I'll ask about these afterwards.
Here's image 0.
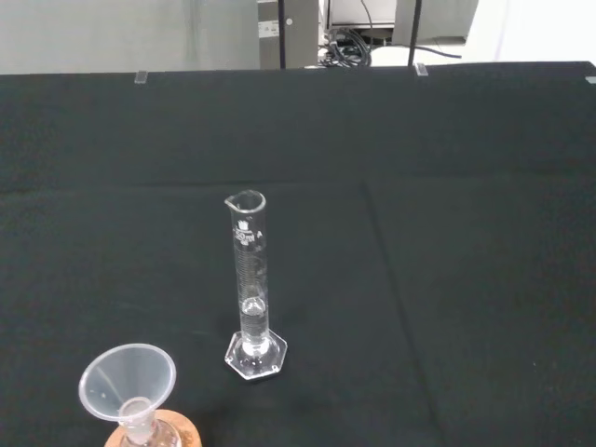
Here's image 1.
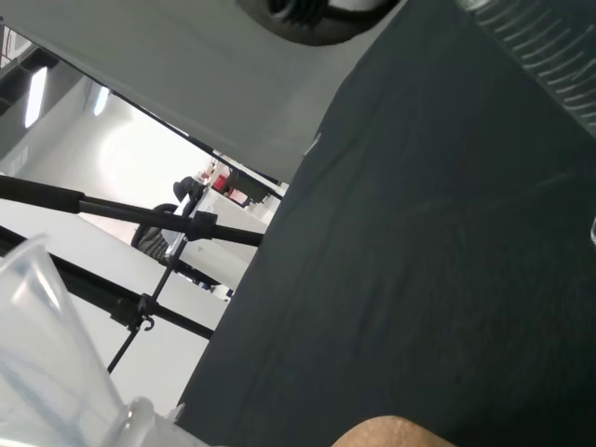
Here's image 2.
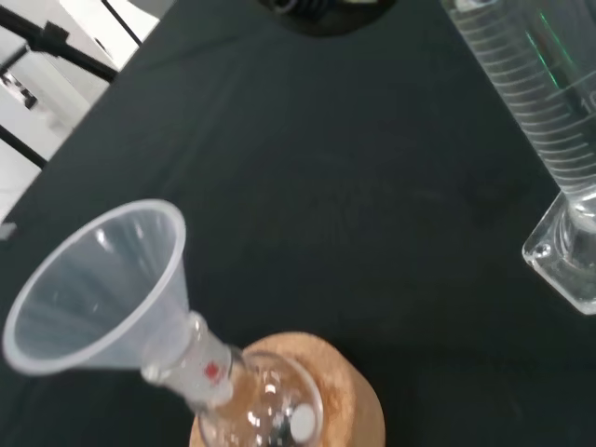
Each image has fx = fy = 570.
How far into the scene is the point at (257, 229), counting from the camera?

36.3 centimetres

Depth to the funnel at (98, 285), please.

19.4 centimetres

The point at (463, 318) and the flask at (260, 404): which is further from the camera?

the point at (463, 318)

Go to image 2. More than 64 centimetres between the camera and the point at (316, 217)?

no

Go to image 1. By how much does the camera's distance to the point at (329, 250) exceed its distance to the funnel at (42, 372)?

30.0 centimetres

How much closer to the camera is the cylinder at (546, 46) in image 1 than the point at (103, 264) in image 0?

52.6 centimetres

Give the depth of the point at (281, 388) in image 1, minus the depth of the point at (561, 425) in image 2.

13.1 centimetres

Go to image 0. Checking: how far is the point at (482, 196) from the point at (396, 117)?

21.8 centimetres

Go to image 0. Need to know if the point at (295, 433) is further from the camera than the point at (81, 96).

no

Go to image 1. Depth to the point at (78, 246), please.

242.7 centimetres

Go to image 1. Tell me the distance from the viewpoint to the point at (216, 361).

53.4 centimetres

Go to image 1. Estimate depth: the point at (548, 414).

14.6 centimetres

